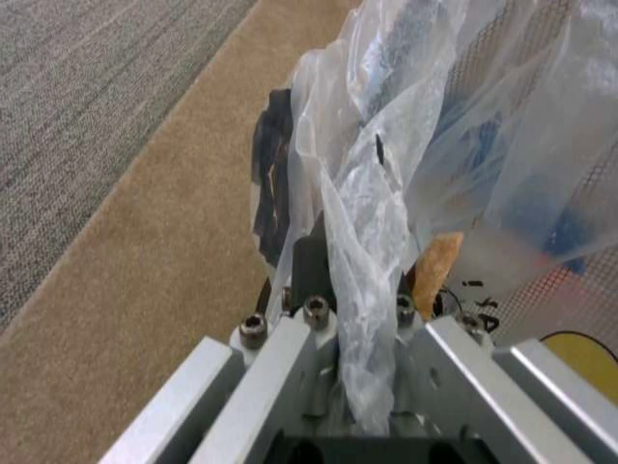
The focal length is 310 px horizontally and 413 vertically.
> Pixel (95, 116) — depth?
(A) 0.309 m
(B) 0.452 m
B
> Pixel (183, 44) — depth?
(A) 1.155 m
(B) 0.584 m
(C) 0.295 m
B
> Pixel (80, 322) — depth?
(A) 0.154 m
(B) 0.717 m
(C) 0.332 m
C
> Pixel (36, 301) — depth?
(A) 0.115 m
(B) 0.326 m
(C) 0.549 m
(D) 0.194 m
B
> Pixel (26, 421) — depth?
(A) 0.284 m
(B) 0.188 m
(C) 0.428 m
A
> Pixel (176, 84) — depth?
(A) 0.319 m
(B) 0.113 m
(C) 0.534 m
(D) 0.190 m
C
